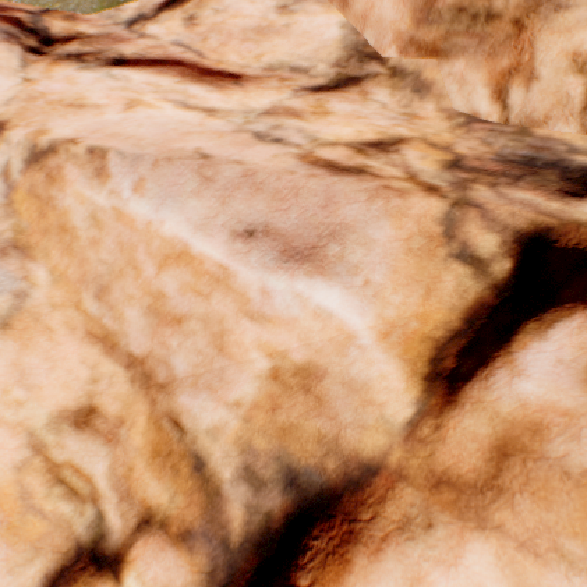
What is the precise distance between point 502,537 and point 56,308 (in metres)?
3.38

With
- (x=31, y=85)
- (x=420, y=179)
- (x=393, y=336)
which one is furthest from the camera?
(x=31, y=85)

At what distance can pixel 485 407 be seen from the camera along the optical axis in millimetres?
2210

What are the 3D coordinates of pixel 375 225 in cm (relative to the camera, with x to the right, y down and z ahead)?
(57, -48, 298)

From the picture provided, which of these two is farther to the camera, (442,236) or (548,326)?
(442,236)

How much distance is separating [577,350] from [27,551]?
3.42 m

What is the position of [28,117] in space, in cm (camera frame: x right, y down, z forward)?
(-256, -172, 434)

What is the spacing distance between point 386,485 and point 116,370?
225 centimetres

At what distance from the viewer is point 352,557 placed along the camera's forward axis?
6.95 ft

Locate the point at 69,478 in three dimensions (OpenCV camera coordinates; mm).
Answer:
(-1484, 1213, 3203)

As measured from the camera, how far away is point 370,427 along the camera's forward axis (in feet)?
7.91

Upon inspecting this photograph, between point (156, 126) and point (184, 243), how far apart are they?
4.59 ft

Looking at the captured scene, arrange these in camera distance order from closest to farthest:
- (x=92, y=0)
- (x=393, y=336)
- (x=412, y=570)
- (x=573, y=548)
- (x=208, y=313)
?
(x=573, y=548) → (x=412, y=570) → (x=393, y=336) → (x=208, y=313) → (x=92, y=0)

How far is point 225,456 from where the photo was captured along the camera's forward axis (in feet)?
9.07

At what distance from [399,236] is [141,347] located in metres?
2.10

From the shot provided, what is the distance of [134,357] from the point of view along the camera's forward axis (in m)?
3.52

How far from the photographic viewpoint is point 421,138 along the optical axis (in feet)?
11.9

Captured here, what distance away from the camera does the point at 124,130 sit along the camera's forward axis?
403 cm

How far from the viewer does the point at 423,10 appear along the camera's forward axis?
4.02 m

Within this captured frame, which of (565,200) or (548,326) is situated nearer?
(548,326)

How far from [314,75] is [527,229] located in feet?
10.1

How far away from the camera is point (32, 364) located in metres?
3.48

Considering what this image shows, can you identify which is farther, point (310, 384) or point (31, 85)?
point (31, 85)
